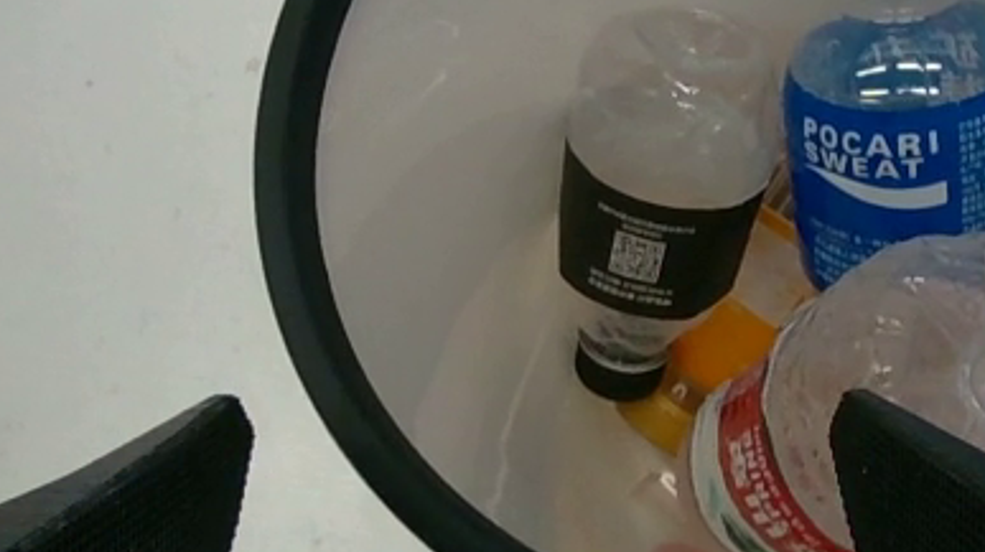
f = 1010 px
Query: The arm nudges the blue-labelled bottle at (907, 148) directly toward the black-labelled bottle at (650, 230). In which image direction does the blue-labelled bottle at (907, 148) move, right or left?
Result: left
Query: False or true: from the camera, it is false that the blue-labelled bottle at (907, 148) is left of the black-labelled bottle at (650, 230)?
Result: true
